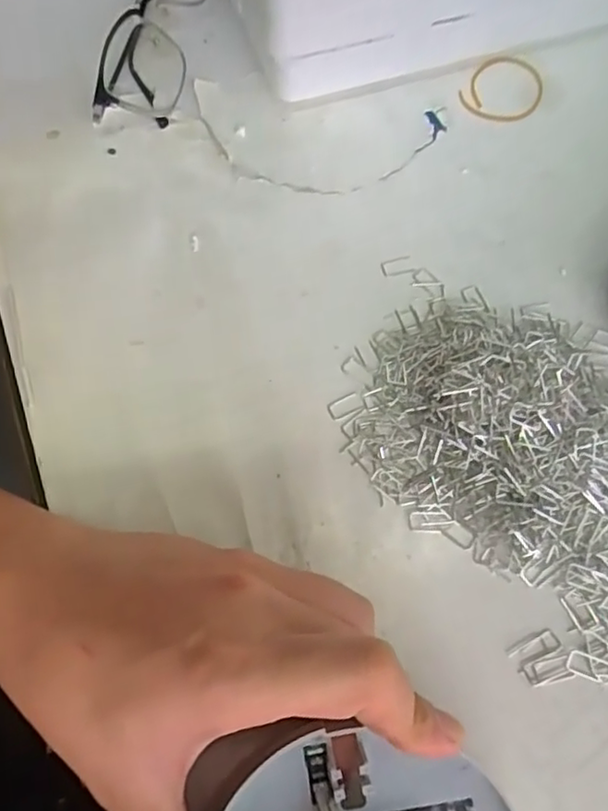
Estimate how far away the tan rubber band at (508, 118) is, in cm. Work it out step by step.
Endpoints: (458, 93), (543, 93)
Real size ≈ 4.8 cm
Size in the image = 543 - 458 = 85 px
Focal length ≈ 640 px
Distance from the camera = focal length * real size / size in the image = 640 * 4.8 / 85 = 36.1 cm
